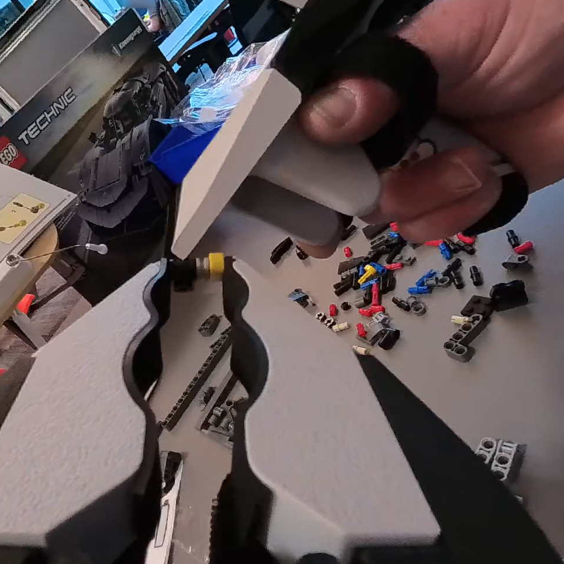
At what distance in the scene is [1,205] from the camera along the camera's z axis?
425mm

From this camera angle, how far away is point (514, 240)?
35.4 centimetres

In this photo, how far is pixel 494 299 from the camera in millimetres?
321

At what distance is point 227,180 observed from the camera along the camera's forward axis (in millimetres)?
147

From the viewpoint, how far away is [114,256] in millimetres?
639

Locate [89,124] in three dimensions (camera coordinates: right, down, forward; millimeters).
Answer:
(-277, -223, 633)

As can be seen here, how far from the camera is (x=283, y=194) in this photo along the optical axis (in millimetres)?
191

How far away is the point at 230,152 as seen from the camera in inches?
5.79

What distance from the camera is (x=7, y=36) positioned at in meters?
0.833

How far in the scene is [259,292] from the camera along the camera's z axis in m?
0.116
